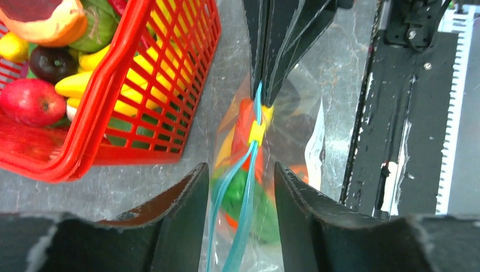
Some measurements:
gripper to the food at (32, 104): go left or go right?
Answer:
left
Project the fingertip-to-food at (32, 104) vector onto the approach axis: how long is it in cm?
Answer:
19.0
